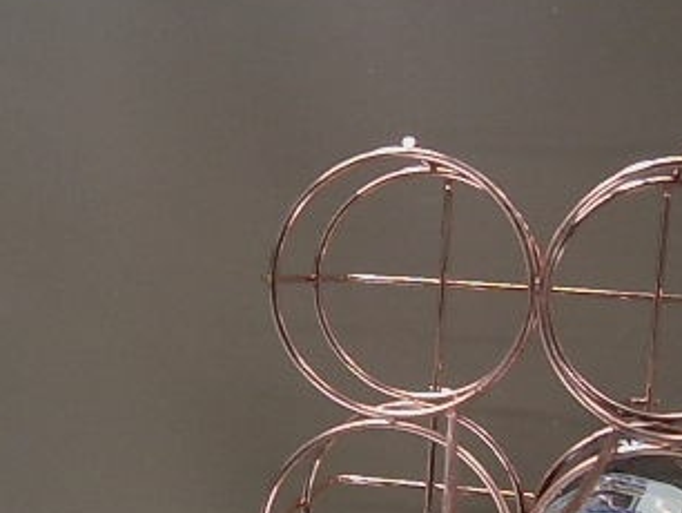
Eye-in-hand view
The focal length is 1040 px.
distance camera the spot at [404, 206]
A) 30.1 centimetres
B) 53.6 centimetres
B
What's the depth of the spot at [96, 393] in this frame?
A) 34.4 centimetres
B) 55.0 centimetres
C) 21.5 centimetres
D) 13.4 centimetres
B
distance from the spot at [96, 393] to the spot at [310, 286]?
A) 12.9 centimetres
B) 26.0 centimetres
A
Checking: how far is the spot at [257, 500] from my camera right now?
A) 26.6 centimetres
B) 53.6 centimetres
B
